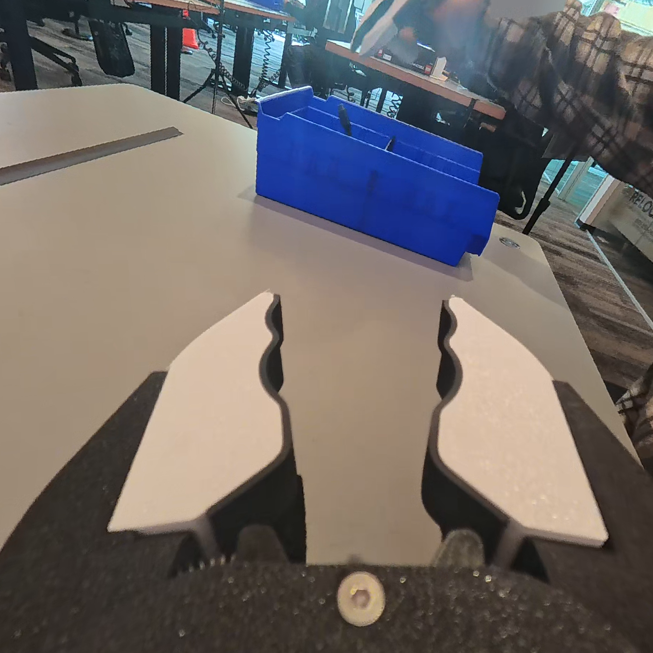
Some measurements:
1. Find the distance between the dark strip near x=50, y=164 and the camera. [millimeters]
It's roughly 420 mm from the lens.
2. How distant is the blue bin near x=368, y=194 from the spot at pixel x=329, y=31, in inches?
Best guess: 148.5 in.
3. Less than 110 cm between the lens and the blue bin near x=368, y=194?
yes
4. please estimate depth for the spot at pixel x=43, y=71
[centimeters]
Close to 298.3 cm.
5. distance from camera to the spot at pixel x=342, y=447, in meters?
The spot at pixel x=342, y=447 sits about 0.238 m away.
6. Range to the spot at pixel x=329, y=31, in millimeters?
3384 mm, roughly.
